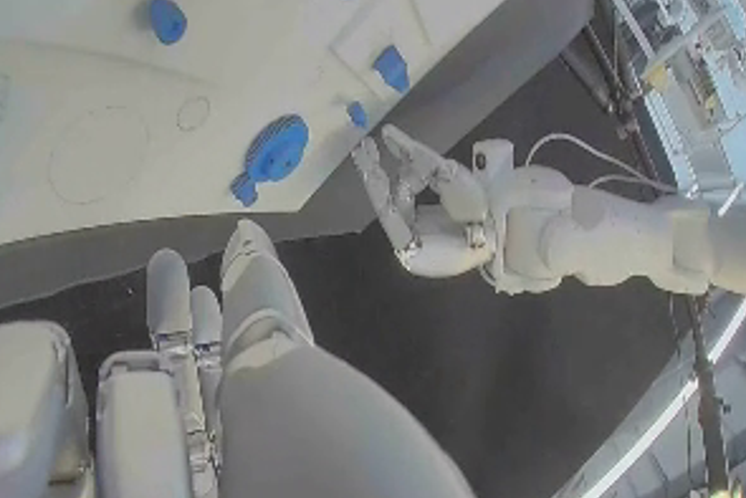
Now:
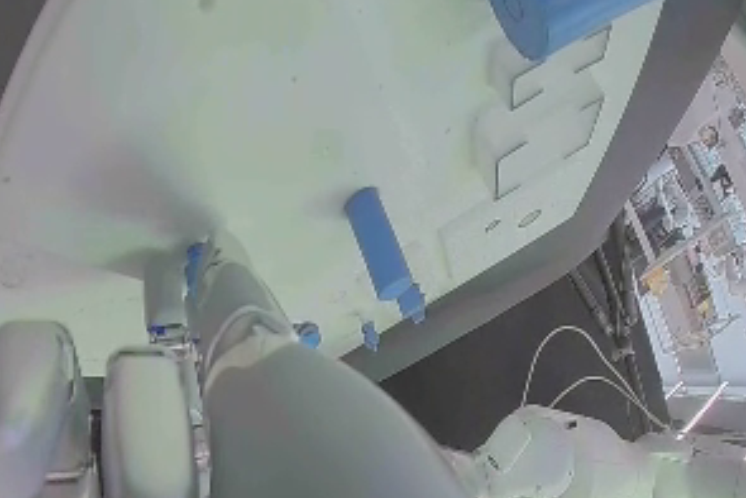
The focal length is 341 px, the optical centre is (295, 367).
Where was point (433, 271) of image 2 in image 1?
[409, 36]
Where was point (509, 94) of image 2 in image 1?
out of view
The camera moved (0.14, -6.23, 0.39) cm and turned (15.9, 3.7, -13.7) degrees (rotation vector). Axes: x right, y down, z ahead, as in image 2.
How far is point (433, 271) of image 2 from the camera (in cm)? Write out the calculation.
In image 1: (409, 36)
Lens distortion: too large to triangulate
Estimated depth ≈ 27.1 cm
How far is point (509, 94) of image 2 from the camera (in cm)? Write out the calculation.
In image 1: out of view, so can't triangulate
Estimated depth ≈ 10.8 cm
